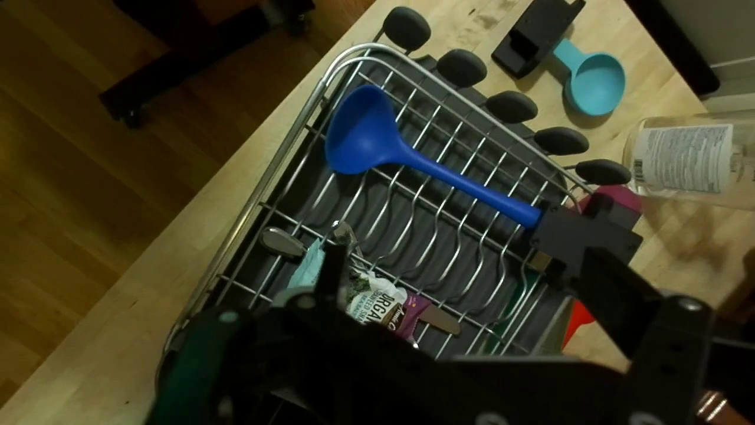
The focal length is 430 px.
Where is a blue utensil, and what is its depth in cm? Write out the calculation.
Location: (596, 83)
Endpoints: (576, 108), (595, 52)
Size in pixels = √((595 - 576)² + (108 - 52)²) = 59 px
Physical size ≈ 6.9 cm
Distance = focal length × physical size / size in pixels = 430 × 6.9 / 59 = 50.3 cm
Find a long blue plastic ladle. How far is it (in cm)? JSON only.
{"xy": [365, 145], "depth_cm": 43.5}
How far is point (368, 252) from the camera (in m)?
0.492
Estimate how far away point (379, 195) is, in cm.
48.5
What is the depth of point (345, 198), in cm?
47.8
